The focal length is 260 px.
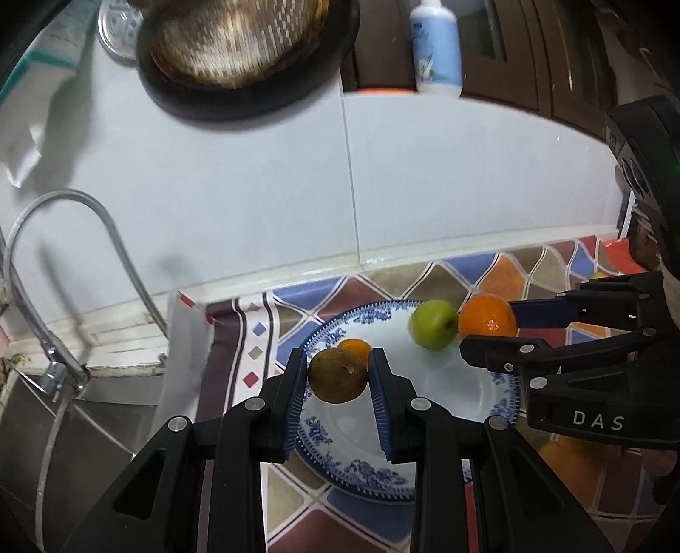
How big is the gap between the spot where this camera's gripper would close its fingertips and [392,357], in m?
0.138

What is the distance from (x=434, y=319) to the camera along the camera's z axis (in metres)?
0.232

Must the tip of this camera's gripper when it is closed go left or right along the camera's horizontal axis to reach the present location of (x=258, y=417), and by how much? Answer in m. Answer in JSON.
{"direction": "left", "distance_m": 0.024}

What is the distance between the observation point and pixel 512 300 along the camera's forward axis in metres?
0.297

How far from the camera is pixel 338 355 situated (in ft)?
0.365

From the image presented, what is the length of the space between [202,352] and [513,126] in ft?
1.597

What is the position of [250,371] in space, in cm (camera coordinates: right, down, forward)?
(-9.2, 8.8, 25.8)

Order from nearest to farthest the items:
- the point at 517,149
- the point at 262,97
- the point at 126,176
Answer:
the point at 262,97 < the point at 126,176 < the point at 517,149

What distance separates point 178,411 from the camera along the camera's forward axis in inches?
7.94

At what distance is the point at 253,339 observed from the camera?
0.298 meters

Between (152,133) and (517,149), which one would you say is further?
(517,149)

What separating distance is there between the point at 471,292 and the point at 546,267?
16.0cm

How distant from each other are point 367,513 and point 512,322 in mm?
163

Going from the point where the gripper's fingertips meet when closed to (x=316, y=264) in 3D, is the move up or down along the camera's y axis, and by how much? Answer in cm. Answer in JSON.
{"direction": "up", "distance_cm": 6.5}

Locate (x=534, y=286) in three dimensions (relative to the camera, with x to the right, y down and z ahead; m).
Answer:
(0.296, -0.004, 0.309)

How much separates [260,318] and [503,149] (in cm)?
38.9

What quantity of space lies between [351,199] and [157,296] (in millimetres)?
291

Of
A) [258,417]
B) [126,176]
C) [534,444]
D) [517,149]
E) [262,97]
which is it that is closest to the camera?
[258,417]

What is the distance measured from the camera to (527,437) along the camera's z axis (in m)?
0.153

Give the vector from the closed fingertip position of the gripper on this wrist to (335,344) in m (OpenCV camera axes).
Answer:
(-0.002, 0.023, 0.138)

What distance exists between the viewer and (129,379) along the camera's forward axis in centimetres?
27.2

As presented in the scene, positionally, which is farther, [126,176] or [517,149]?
[517,149]

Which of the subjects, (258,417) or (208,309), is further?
(208,309)

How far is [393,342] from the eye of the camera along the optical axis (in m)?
0.266

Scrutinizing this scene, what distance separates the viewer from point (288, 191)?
262 mm

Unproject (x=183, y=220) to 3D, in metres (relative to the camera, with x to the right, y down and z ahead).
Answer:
(-0.177, -0.079, 0.257)

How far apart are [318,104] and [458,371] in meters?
0.296
